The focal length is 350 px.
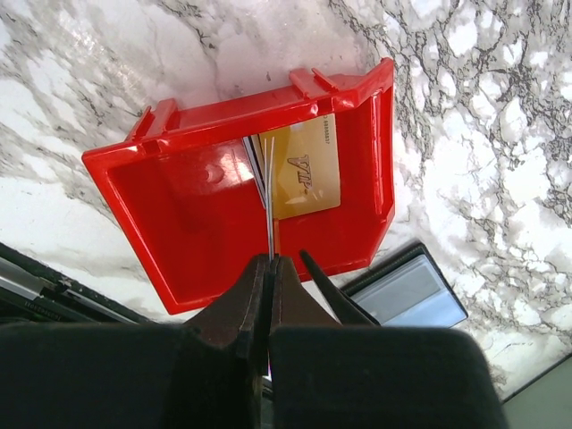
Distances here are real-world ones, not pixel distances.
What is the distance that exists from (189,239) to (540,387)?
0.590 m

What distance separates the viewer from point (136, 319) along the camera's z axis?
0.342 metres

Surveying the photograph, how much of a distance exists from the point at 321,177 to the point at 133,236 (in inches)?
5.49

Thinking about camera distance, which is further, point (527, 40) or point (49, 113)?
point (527, 40)

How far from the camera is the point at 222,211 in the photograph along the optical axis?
0.945 ft

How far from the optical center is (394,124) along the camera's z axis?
273 mm

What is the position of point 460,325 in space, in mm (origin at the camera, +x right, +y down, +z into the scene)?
(216, 134, 437)

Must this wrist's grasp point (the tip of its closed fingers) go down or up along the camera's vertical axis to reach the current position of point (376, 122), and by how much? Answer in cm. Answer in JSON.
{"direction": "up", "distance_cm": 8.0}

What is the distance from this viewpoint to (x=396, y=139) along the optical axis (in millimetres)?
281

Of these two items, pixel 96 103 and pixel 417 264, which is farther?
pixel 417 264

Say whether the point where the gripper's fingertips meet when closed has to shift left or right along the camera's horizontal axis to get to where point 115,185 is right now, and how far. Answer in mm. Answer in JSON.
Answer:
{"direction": "left", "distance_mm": 84}

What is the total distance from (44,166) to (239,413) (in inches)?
10.11

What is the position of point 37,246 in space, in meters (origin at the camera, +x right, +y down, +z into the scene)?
(-0.203, 0.022, 0.280)

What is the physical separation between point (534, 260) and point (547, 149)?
144 millimetres

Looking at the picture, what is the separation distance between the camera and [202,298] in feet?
0.769

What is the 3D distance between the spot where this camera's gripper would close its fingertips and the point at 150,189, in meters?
0.122

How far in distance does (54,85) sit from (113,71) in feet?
0.126

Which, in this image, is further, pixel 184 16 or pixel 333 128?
pixel 333 128

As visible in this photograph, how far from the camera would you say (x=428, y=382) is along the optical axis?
1.21 inches

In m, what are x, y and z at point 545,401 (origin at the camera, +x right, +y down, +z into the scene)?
(0.387, 0.276, 0.523)

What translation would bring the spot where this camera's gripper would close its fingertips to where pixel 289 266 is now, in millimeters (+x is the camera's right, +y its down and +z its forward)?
(7, -2, -22)

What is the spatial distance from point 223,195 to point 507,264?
12.64 inches

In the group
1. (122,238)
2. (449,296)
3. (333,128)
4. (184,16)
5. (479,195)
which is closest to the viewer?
(184,16)

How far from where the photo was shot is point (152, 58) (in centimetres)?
22.1

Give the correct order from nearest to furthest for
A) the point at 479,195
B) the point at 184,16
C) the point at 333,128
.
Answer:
the point at 184,16, the point at 333,128, the point at 479,195

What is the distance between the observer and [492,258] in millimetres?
378

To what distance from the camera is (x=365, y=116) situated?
0.225 m
